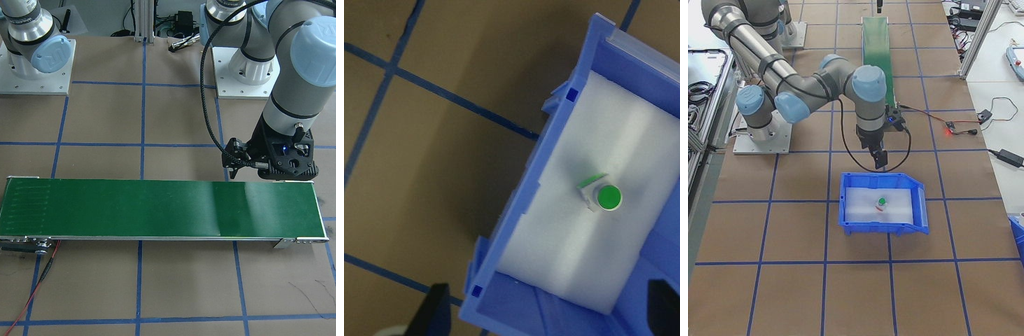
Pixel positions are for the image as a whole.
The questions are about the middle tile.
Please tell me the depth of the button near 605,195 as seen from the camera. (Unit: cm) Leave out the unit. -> 35.5
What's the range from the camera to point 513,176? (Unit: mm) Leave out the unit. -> 416
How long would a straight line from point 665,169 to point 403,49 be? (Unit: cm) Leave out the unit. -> 35.5
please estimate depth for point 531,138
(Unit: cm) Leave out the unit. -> 41.1
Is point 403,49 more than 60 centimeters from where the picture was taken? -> no
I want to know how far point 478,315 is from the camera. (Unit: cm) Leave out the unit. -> 29.7
